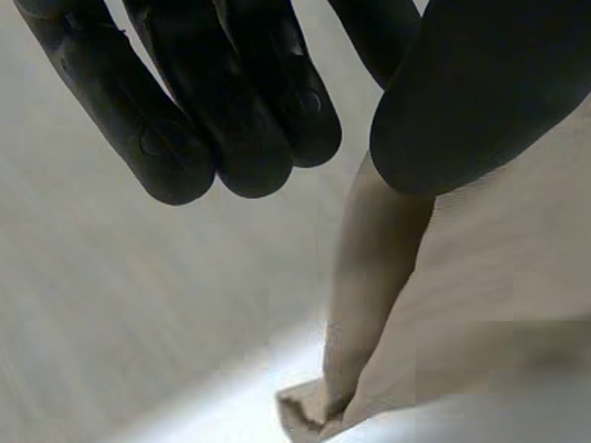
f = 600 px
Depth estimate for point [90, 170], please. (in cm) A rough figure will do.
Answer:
58 cm.
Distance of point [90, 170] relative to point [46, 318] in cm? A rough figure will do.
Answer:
15 cm.
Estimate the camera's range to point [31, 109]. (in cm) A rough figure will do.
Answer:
56 cm.
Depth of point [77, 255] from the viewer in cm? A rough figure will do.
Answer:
59 cm.
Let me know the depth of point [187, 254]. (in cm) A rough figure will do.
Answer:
60 cm.
